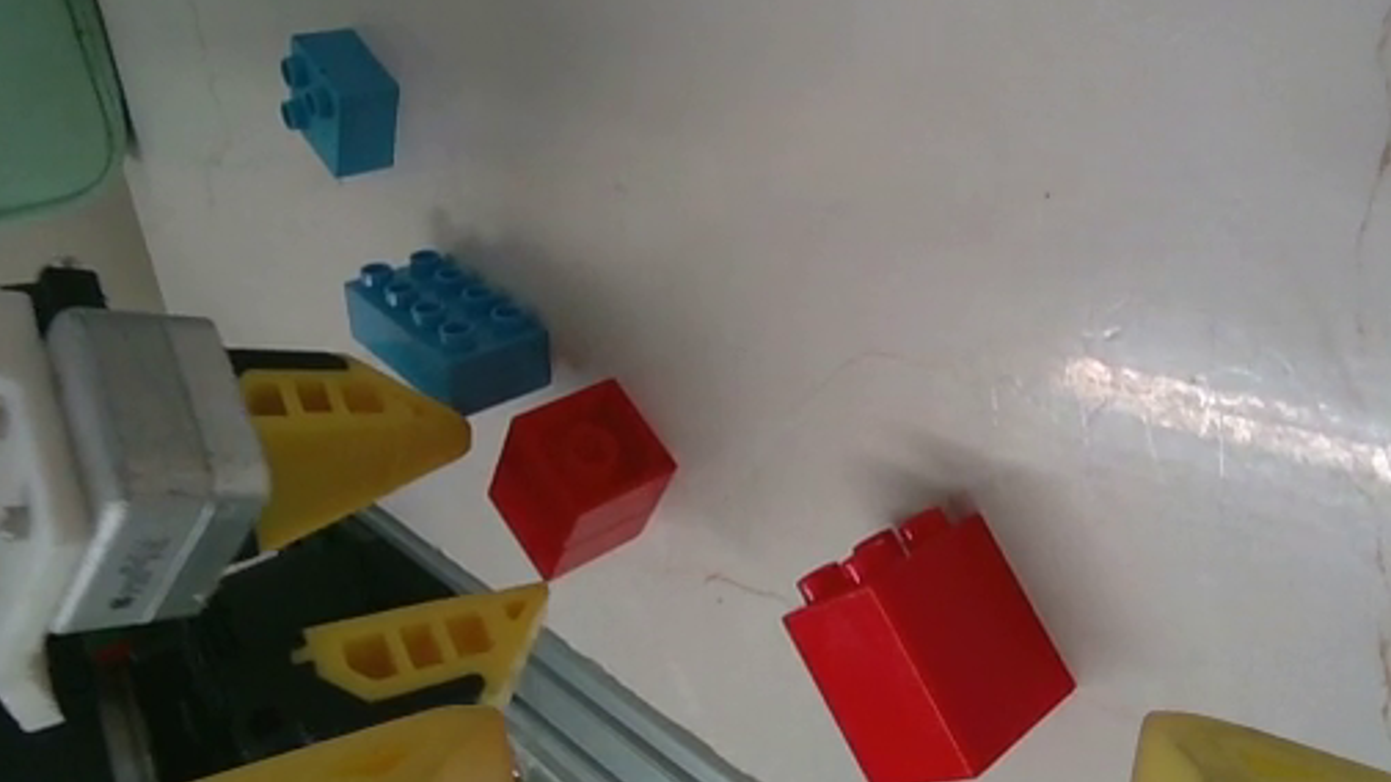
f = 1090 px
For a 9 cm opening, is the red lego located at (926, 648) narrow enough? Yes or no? Yes
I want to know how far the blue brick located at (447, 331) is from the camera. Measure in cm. 29.8 cm
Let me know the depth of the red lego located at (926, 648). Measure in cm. 19.0 cm
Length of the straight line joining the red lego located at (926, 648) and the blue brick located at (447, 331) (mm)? 172 mm
